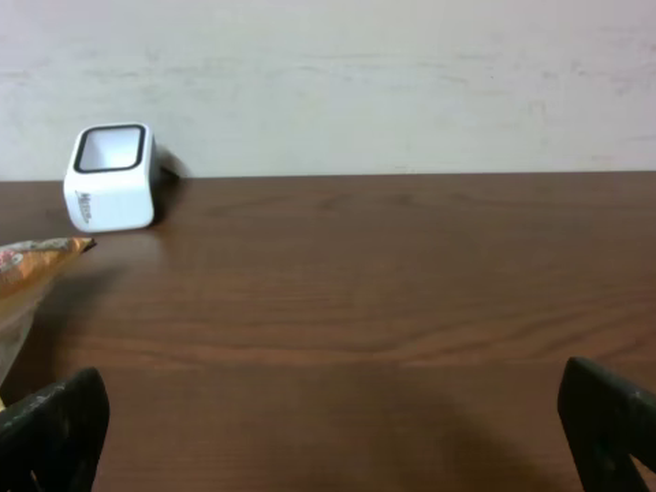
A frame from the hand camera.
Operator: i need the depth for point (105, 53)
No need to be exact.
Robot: 525 millimetres.
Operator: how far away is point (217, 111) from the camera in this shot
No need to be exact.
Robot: 564 millimetres.
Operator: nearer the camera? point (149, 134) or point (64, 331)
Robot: Point (64, 331).
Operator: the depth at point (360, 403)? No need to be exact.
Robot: 292 millimetres.
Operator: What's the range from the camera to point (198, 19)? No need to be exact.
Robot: 506 millimetres.
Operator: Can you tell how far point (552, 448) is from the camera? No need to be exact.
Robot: 262 millimetres.
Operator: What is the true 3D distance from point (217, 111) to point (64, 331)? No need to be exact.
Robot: 326 millimetres.
